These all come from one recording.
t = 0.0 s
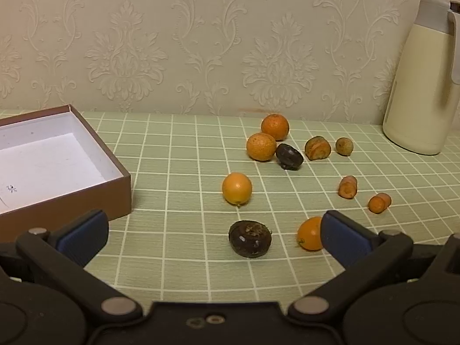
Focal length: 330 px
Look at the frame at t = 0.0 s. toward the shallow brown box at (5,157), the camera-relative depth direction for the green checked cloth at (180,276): farther
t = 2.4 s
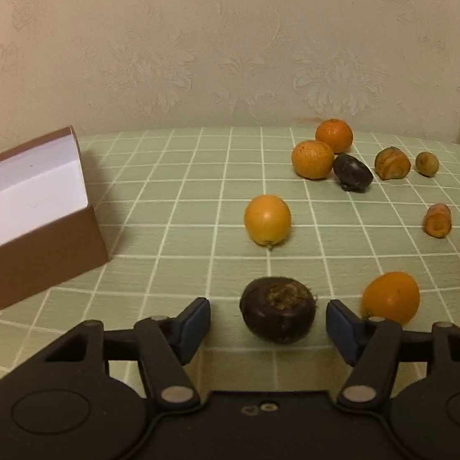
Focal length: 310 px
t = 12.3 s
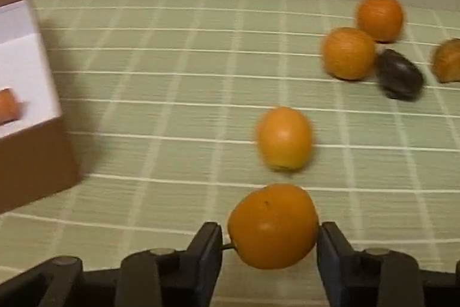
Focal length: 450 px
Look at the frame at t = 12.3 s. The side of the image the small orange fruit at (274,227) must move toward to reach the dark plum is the right.
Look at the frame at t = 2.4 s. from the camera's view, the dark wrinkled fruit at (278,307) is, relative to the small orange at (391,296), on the left.
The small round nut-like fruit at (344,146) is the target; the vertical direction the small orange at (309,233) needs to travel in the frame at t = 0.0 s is up.
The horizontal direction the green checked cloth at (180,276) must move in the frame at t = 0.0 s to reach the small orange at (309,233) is right.
